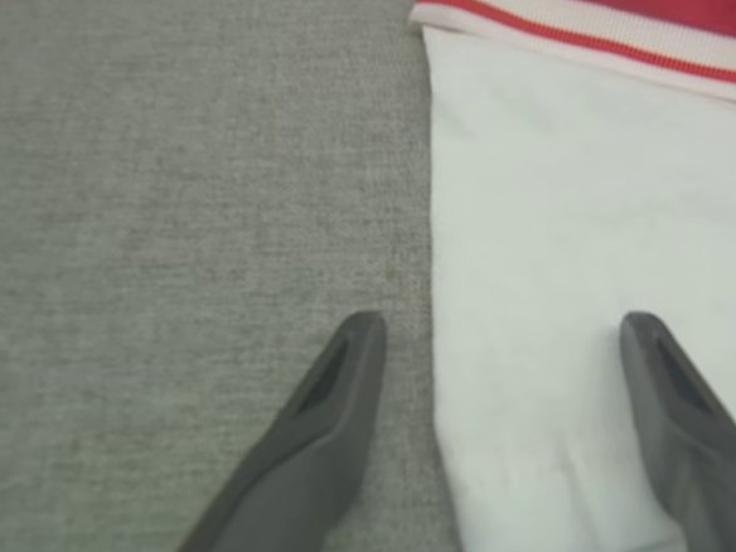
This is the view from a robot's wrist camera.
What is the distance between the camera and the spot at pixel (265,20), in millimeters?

162 mm

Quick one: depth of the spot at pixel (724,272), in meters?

0.104 m

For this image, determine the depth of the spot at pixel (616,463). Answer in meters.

0.086 m

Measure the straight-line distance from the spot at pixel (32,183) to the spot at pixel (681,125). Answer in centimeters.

13.1 cm

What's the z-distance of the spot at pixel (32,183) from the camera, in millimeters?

135 mm

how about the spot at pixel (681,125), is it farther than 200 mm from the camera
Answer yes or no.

no

